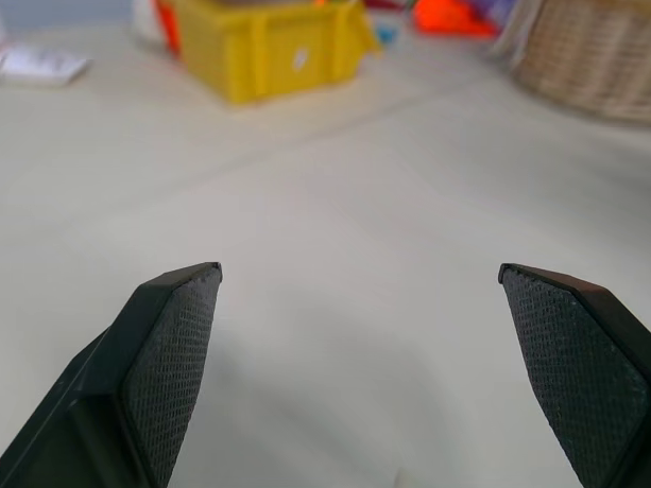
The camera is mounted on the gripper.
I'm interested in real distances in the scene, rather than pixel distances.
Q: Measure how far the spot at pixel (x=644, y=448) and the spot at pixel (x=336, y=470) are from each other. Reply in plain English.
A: I get 9 cm.
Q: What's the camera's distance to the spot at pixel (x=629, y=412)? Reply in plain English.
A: The depth is 6 cm.
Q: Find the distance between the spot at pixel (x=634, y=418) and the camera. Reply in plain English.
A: Roughly 6 cm.
